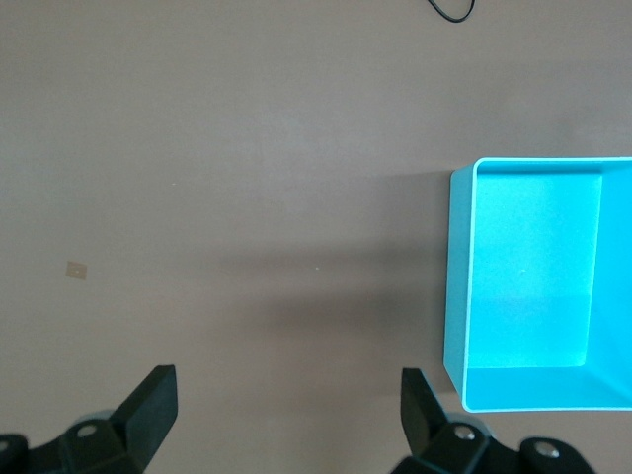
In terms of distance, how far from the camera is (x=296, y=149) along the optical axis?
543mm

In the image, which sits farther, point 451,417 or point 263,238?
point 451,417

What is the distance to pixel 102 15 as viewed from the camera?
51.9 centimetres

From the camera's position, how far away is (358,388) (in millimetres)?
588

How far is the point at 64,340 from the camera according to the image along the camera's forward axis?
57.5 centimetres

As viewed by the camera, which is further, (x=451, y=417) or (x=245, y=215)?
(x=451, y=417)

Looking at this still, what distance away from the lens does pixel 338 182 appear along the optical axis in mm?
549

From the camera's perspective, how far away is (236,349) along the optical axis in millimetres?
579

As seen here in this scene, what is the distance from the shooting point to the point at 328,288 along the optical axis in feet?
1.865

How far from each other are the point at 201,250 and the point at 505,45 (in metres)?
0.519

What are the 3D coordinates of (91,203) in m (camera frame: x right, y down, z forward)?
(-0.330, -0.050, 0.550)

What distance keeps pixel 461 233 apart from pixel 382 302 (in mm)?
157

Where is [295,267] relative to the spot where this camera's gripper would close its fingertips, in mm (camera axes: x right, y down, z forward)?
(-23, -18, 400)

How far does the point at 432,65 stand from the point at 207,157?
341 millimetres

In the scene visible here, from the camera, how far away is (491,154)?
21.52 inches

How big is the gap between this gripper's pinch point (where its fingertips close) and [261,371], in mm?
451

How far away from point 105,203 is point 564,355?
0.725 meters

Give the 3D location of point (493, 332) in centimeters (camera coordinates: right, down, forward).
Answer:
(26.5, 14.2, 57.7)

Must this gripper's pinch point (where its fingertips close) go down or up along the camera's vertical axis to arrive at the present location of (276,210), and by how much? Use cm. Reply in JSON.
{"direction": "up", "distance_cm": 10.0}

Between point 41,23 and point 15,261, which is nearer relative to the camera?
point 41,23

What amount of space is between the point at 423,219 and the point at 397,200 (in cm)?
4.7

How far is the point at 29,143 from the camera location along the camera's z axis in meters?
0.539

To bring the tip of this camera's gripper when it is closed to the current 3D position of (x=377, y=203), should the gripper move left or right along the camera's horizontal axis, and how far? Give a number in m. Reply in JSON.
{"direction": "right", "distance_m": 0.096}

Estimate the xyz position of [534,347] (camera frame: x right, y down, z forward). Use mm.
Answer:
(331, 166, 580)

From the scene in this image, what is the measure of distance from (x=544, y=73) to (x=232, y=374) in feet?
2.076
